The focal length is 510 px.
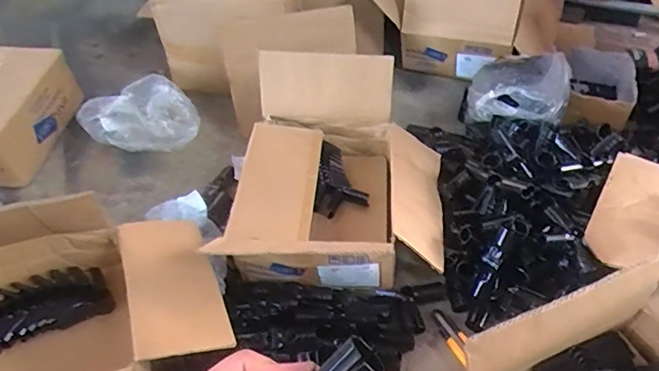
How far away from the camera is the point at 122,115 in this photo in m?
1.183

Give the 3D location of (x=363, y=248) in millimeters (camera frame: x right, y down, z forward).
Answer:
(53, 97, 789)

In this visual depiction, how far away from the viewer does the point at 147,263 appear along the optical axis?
0.797m

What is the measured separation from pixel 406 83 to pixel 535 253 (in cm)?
61.0

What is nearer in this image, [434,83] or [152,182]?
[152,182]

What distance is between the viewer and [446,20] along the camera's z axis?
126.4cm

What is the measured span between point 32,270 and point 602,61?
136.9 cm

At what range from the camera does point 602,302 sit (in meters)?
0.608

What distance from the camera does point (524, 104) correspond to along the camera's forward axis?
1.090m

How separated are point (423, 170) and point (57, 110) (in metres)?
1.017

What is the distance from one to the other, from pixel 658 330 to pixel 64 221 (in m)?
0.898

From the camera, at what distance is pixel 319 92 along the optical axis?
1029 mm

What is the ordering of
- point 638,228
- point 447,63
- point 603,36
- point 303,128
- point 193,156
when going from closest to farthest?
point 638,228 → point 303,128 → point 193,156 → point 447,63 → point 603,36

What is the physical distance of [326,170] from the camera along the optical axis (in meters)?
1.018

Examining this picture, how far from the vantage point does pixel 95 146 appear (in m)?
1.216

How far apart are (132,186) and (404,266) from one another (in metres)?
0.654

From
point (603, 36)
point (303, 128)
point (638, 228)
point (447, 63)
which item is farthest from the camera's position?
point (603, 36)

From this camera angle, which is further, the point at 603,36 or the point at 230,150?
the point at 603,36

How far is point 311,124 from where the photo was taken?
1.061 m

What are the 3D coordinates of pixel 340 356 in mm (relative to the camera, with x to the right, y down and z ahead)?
(7, 114, 339)

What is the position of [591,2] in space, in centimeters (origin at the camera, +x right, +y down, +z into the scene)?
(78.5, -54.9, 152.0)

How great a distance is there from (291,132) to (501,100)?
0.489 metres

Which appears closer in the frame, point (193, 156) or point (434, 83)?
point (193, 156)
